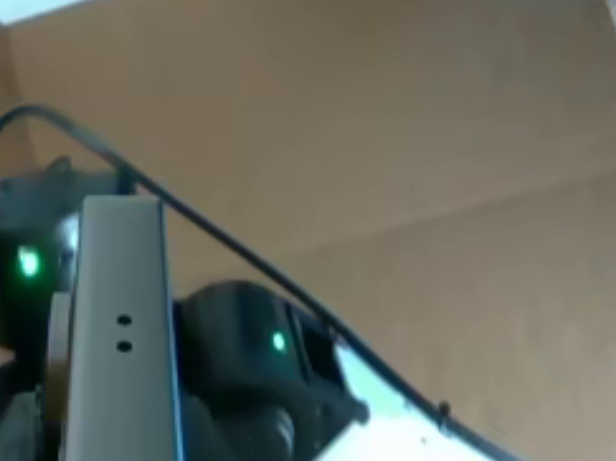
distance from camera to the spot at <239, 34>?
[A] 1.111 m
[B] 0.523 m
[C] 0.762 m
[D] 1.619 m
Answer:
[A] 1.111 m
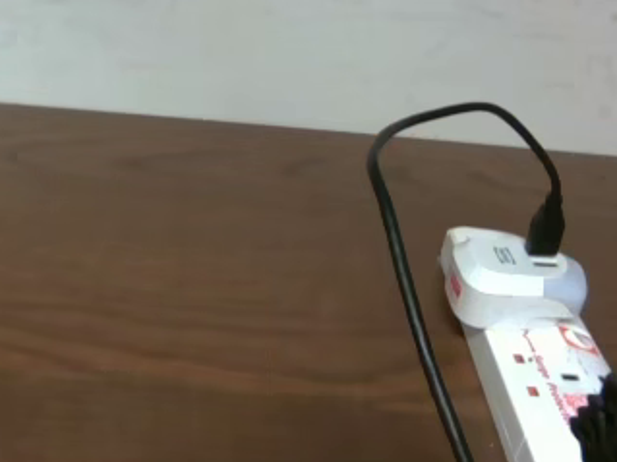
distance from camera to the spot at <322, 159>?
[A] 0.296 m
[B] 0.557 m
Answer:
[B] 0.557 m
